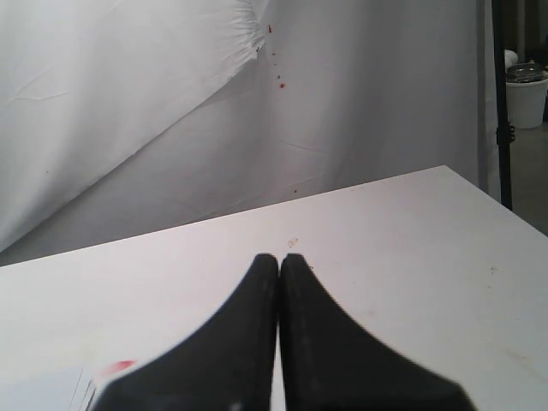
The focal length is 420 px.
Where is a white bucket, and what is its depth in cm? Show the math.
Pixel: (526, 98)
Opposite edges: (526, 83), (530, 127)
Span in the image = √((530 - 526)² + (127 - 83)²) = 44 px
Real span ≈ 26.0 cm
Distance from the camera = focal length × real span / span in the image = 420 × 26.0 / 44 = 248.2 cm
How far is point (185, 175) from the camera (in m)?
0.953
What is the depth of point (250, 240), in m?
0.597
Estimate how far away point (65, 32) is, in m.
0.800
